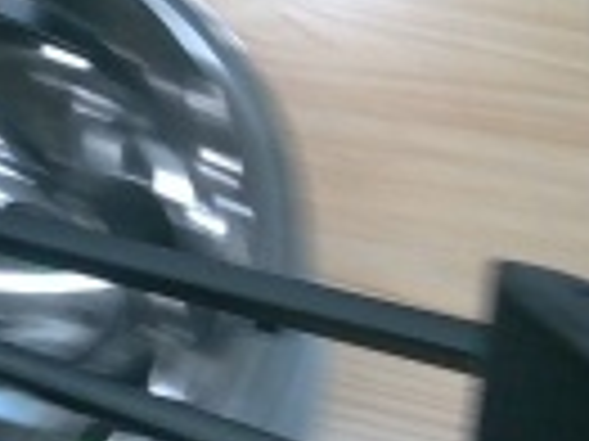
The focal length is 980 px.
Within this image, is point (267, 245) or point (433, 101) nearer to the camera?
point (267, 245)

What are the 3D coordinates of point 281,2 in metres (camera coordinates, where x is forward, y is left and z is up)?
(0.247, 0.004, 0.053)

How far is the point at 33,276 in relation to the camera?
0.169 meters

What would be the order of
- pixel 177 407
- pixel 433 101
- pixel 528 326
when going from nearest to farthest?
pixel 528 326 < pixel 177 407 < pixel 433 101

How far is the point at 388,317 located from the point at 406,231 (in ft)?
0.304

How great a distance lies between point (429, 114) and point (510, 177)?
0.023m

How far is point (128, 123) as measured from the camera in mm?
179

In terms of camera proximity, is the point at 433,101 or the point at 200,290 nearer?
the point at 200,290

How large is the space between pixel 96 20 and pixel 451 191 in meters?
0.089

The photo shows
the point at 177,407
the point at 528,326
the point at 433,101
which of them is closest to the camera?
the point at 528,326

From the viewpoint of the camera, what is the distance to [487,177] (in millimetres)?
228

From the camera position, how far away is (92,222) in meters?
0.182

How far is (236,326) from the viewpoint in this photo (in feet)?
0.454

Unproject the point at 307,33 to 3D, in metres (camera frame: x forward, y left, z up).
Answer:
(0.243, -0.002, 0.045)

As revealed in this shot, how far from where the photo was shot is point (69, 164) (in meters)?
0.185

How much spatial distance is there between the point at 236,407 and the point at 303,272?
0.95 inches

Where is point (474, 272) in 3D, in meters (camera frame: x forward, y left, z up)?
(0.214, -0.036, -0.011)

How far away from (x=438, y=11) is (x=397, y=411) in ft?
0.358

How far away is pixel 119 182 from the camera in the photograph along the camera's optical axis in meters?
0.181

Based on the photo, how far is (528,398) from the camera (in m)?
0.093

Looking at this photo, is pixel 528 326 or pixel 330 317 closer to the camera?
pixel 528 326

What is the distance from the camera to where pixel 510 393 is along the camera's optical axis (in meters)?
0.095

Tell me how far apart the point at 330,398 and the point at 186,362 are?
47 mm
